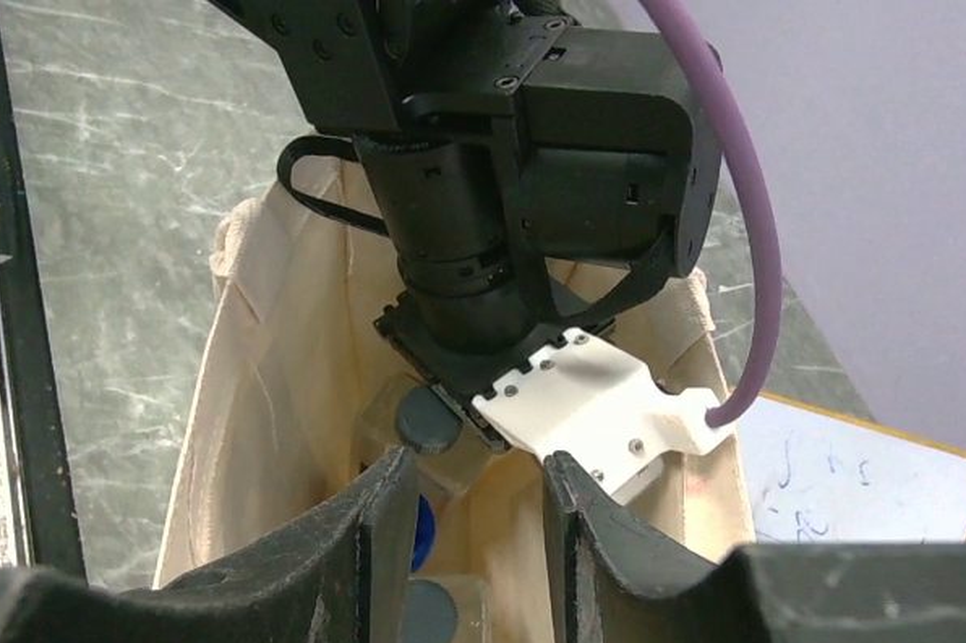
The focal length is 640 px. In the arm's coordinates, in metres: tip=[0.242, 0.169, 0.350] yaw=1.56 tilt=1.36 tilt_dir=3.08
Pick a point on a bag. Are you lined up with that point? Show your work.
Bag: at (295, 357)
Spot straight below the gripper: (375, 623)
Offset right in the picture ≈ -0.061 m
Offset up in the picture ≈ 0.091 m
Picture right, in the arm's axes = (cos(yaw), sin(yaw)) = (cos(1.56), sin(1.56)) = (0.011, 1.000)
Picture up, in the arm's axes = (-sin(yaw), cos(yaw)) = (-1.000, 0.011)
Move = offset right × picture right + offset up × picture up = -0.061 × (0.011, 1.000) + 0.091 × (-1.000, 0.011) = (-0.092, -0.060) m
New position = tip + move = (0.242, 0.169) + (-0.092, -0.060) = (0.150, 0.109) m
Length of the move = √((-0.092)² + (-0.060)²) = 0.110 m
Lined up (within 0.02 m)? 0.110 ≥ 0.02, so no
